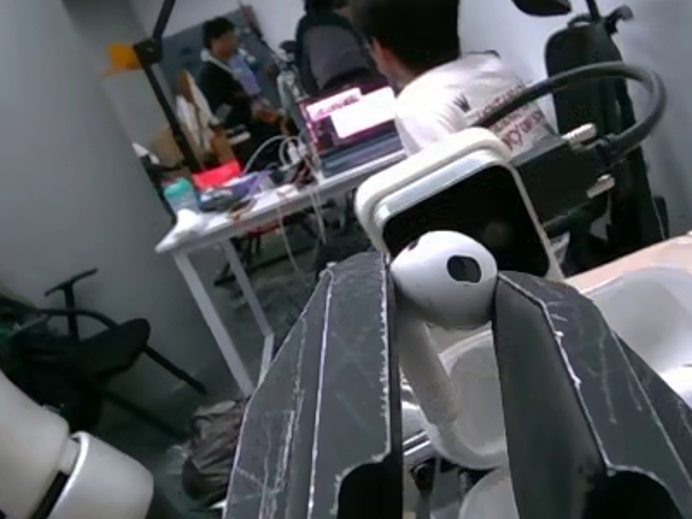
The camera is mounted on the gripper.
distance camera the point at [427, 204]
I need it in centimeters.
18.4 centimeters
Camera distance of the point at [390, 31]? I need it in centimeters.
112.6 centimeters
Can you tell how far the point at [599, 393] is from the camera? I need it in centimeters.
6.6 centimeters
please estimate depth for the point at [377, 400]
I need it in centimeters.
6.6 centimeters
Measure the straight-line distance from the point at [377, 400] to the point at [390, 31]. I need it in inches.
44.6 inches
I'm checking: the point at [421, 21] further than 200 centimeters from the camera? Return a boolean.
False
